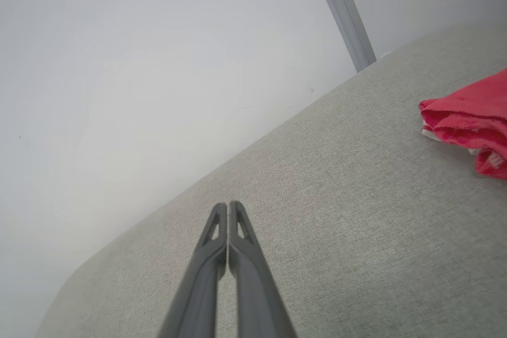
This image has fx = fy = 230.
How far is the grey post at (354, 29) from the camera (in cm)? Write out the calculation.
Physical size: about 4.9 cm
Opposite edges: (341, 36), (363, 26)
Size in pixels = sqrt((363 - 341)^2 + (36 - 26)^2) = 24 px
Depth = focal length * physical size / size in pixels = 230 * 4.9 / 24 = 47.0 cm
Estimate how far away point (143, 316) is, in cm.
28.1
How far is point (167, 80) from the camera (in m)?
0.47
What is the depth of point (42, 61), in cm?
42.3
